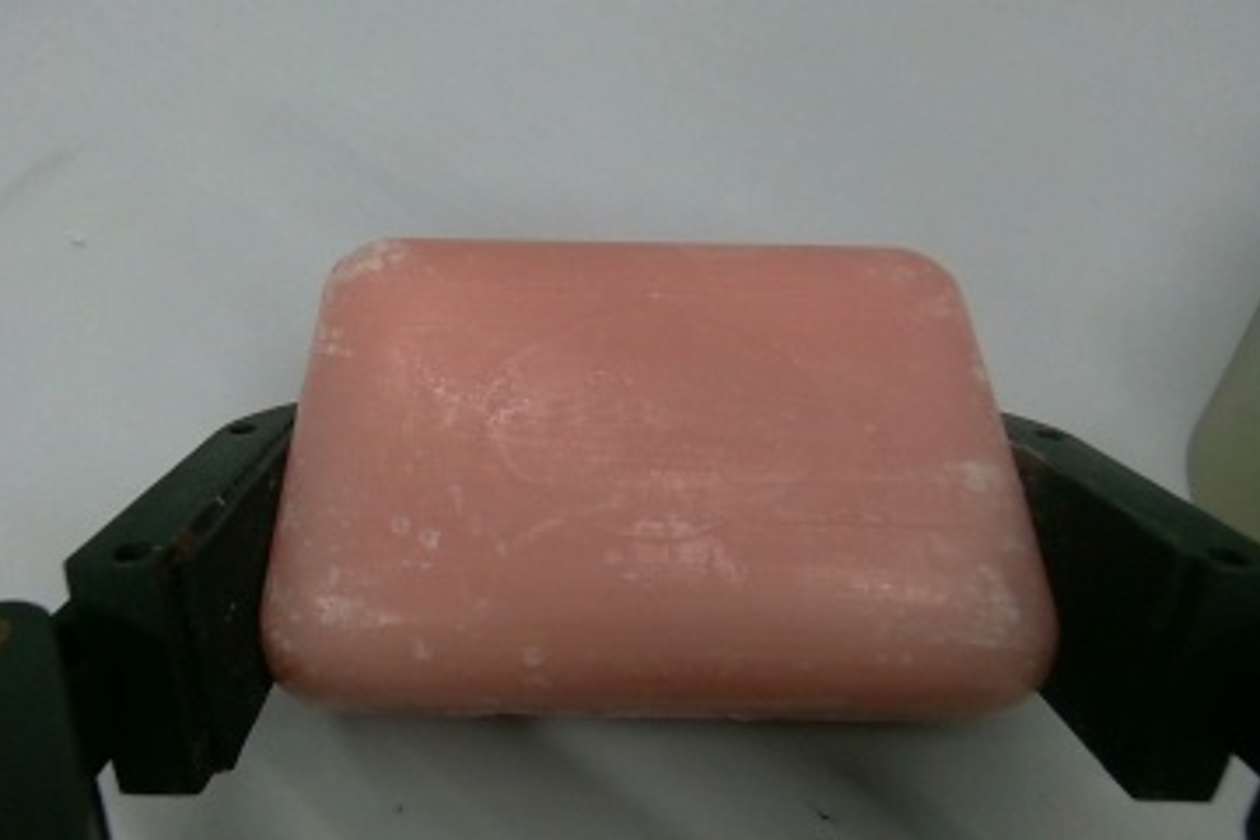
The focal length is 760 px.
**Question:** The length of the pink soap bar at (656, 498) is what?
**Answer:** Around 6.9 centimetres, longest side.

